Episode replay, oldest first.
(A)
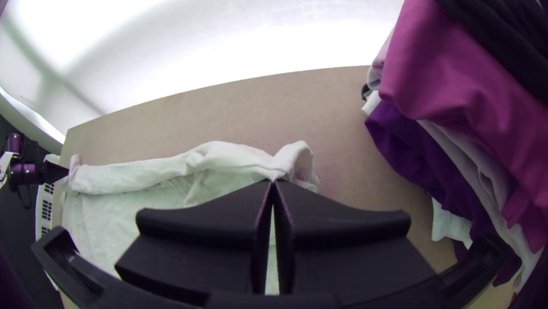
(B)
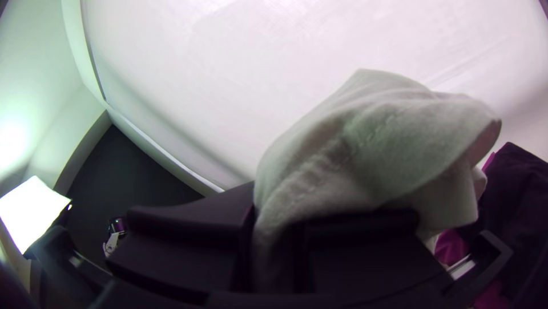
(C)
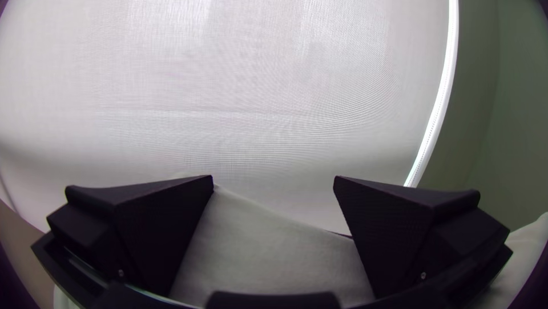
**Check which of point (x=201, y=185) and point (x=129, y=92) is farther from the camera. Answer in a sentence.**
Depth comparison of point (x=201, y=185) and point (x=129, y=92): the farther is point (x=129, y=92).

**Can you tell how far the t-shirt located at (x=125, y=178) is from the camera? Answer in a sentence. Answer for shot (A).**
The estimated depth of the t-shirt located at (x=125, y=178) from the camera is 20.2 cm.

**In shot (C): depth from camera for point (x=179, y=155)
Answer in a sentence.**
Point (x=179, y=155) sits 23.7 cm from the camera.

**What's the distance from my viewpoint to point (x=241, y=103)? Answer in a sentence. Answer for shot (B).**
Along the camera's viewing axis, point (x=241, y=103) is 48.3 cm out.

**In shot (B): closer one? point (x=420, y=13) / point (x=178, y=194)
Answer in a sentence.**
Of point (x=420, y=13) and point (x=178, y=194), the one in front from the camera's view is point (x=420, y=13).

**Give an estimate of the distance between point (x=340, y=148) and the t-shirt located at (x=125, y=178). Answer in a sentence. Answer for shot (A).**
The vector from point (x=340, y=148) to the t-shirt located at (x=125, y=178) has a length of 27.8 cm.

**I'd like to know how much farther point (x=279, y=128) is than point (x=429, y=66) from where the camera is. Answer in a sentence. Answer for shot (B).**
Subtracting the depth of point (x=429, y=66) from that of point (x=279, y=128) gives 28.4 cm.

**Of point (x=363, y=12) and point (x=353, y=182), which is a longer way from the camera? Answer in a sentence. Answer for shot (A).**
Comparing point (x=353, y=182) and point (x=363, y=12), the more distant object is point (x=363, y=12).

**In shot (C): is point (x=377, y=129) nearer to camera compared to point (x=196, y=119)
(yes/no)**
no

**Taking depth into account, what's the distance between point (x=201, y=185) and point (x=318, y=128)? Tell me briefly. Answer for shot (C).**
Straight-line distance, point (x=201, y=185) to point (x=318, y=128): 21.6 cm.

